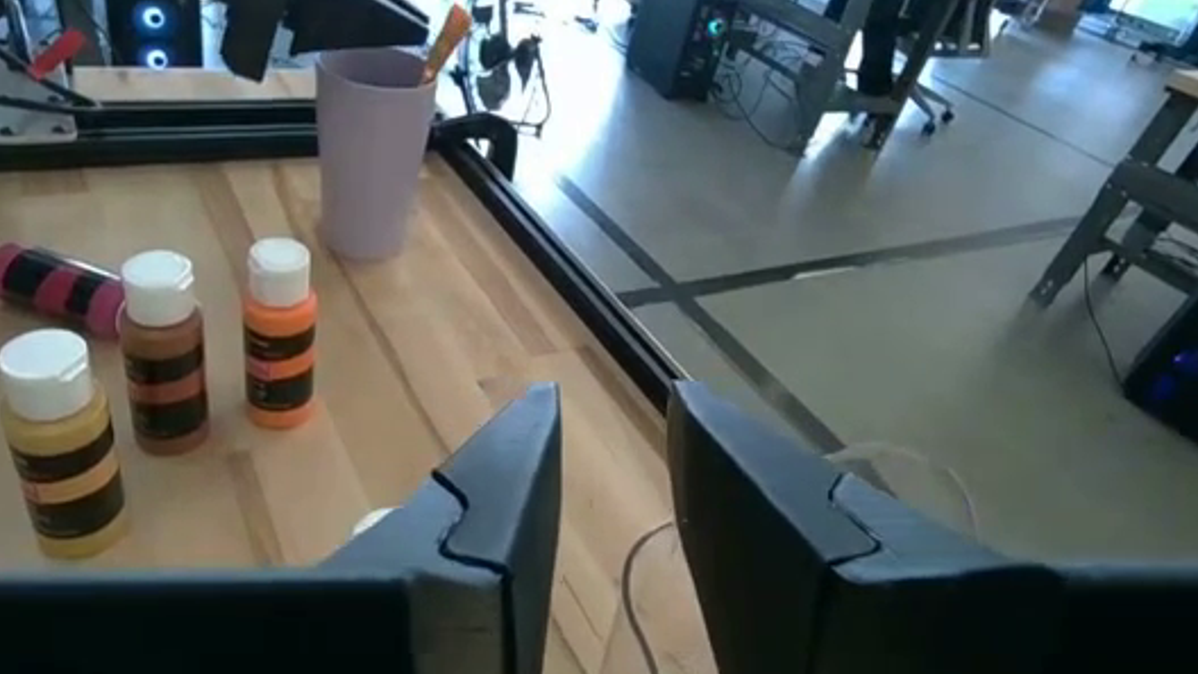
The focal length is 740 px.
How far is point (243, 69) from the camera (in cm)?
34.9
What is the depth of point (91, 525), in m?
0.30
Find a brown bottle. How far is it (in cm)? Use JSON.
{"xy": [162, 323], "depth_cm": 31.3}
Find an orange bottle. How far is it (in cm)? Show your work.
Position in the image: (282, 298)
Edges: (246, 333), (314, 333)
Size in the image = 314 − 246 = 68 px
Physical size ≈ 3.1 cm
Distance from the camera = focal length × physical size ÷ size in the image = 740 × 3.1 ÷ 68 = 33.7 cm
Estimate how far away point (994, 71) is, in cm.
495.3
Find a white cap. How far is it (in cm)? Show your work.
Position in the image: (46, 380)
Edges: (38, 332), (52, 420)
Size in the image = √((52 − 38)² + (420 − 332)²) = 89 px
Physical size ≈ 3.2 cm
Distance from the camera = focal length × physical size ÷ size in the image = 740 × 3.2 ÷ 89 = 26.6 cm
